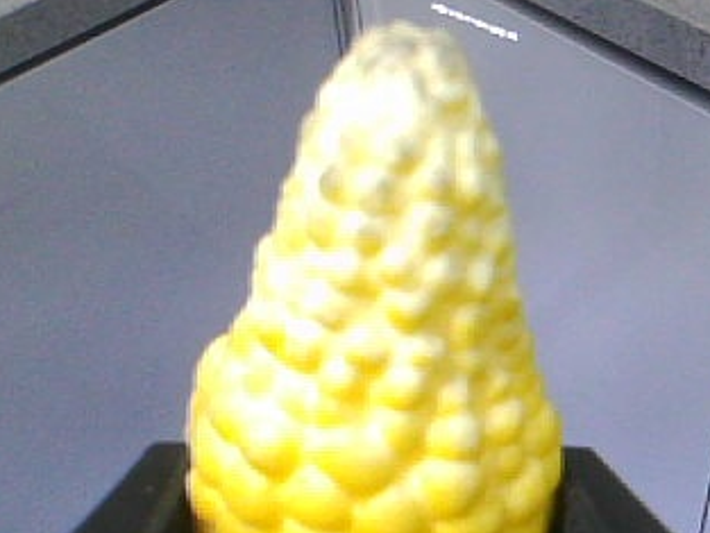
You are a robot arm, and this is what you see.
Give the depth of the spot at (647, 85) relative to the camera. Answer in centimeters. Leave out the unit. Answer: 71.1
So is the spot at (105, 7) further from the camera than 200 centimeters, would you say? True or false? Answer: False.
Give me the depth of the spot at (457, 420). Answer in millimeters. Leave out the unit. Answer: 98
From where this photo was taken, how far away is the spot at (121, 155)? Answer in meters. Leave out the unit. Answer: 0.876
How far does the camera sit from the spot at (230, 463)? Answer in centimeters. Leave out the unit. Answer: 10.1
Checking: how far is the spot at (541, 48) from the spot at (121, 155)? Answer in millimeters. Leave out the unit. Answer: 333
